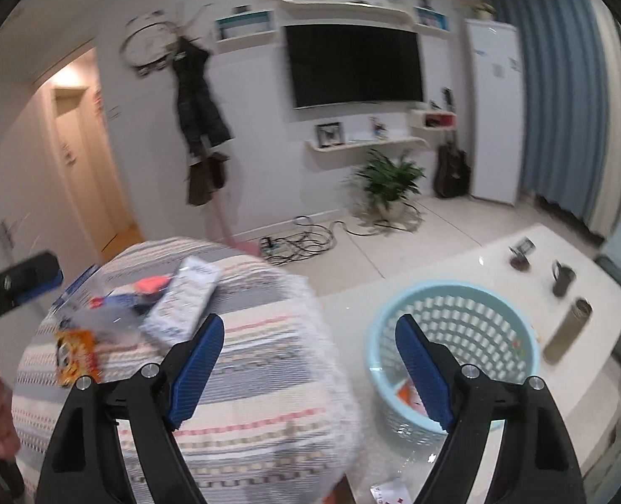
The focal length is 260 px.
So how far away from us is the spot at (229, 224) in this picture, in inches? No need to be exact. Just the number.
76

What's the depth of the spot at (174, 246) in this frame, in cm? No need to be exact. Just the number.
49

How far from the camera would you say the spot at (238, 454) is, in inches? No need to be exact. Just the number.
7

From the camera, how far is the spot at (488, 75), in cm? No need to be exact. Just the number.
138

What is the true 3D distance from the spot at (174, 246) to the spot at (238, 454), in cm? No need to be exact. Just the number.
43

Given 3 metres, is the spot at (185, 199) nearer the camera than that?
yep

